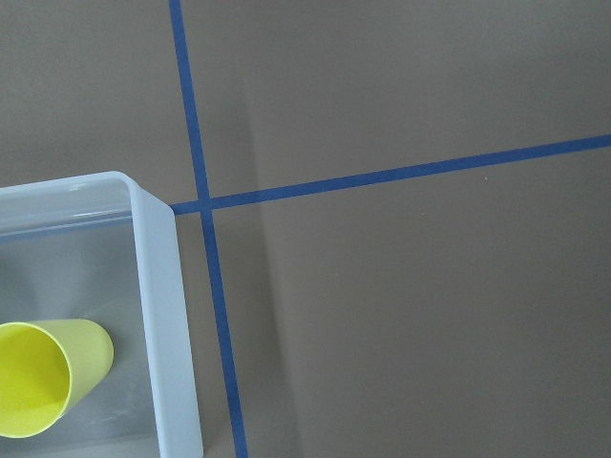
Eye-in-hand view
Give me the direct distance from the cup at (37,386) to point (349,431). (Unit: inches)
About 10.0in.
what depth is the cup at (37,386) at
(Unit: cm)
I'd say 35.0cm.
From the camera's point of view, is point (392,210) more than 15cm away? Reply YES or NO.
YES.
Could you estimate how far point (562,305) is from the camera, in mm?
Point (562,305) sits about 371mm away.
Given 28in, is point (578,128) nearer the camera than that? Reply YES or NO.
YES.
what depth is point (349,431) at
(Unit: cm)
36.9cm, roughly.
